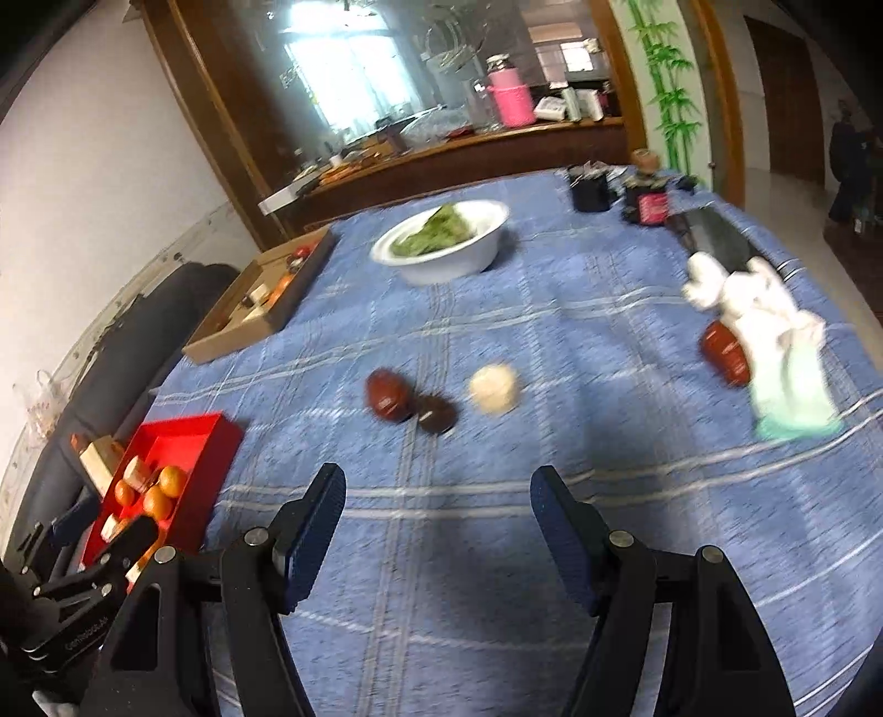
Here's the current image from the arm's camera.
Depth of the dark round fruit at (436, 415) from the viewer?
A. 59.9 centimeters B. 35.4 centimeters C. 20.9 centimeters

C

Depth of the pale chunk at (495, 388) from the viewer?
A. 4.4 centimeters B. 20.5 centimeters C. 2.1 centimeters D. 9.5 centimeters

B

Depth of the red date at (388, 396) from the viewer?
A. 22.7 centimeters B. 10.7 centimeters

A

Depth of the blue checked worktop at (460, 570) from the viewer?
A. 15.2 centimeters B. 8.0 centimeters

A

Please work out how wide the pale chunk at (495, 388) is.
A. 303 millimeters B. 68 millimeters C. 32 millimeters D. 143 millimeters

C

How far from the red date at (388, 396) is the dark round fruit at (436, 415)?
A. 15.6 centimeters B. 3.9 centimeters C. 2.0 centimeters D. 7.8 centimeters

B

